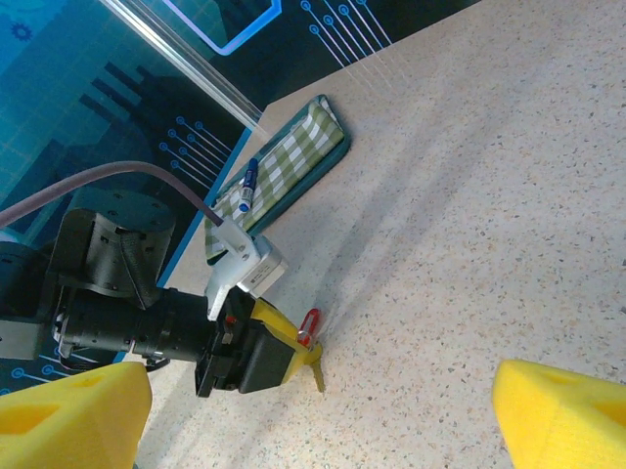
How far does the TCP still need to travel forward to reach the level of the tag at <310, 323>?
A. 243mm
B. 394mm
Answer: A
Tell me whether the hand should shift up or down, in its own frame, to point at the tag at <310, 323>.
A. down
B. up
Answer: A
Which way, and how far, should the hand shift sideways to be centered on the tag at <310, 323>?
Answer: left: 6mm
